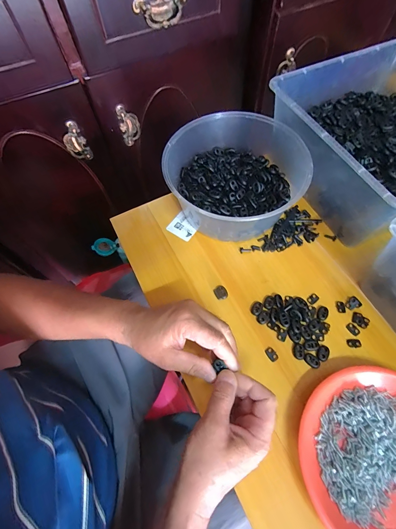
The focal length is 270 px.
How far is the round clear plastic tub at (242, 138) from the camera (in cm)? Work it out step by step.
Edges: (162, 174), (312, 174)
Actual span ≈ 26.1 cm
Span in pixels = 312 − 162 = 150 px
Depth = focal length × actual span ÷ span in pixels = 270 × 26.1 ÷ 150 = 47.0 cm
